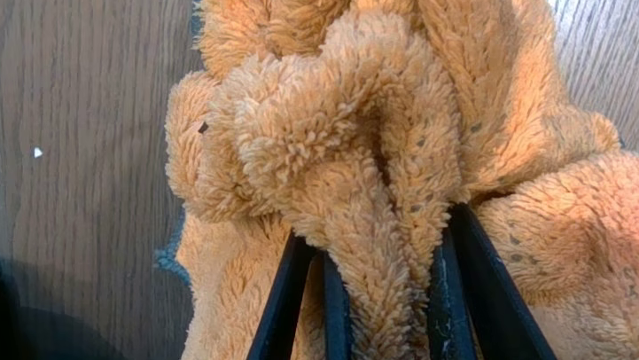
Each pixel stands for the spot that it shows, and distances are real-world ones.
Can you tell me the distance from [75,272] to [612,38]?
1.527 feet

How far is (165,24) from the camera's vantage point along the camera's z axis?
41.7 cm

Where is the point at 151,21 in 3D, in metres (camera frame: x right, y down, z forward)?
(-0.120, -0.113, 0.418)

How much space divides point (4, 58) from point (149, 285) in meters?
0.21

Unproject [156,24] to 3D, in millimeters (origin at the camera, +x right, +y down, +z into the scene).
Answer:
(-117, -111, 418)

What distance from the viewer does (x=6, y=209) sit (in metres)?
0.48

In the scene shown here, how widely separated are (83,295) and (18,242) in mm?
71

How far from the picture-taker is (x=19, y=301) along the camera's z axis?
51.1cm

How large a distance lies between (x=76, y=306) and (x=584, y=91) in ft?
1.50

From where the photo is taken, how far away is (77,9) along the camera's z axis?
0.42 metres

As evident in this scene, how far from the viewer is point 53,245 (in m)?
0.49

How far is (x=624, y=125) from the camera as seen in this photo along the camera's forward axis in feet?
1.36

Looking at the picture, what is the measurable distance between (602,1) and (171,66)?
1.007 ft

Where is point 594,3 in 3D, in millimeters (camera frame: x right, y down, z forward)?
(187, -120, 391)

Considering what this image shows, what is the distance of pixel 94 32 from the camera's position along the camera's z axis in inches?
16.67

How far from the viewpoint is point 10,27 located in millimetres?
427

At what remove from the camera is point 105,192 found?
46.6 centimetres
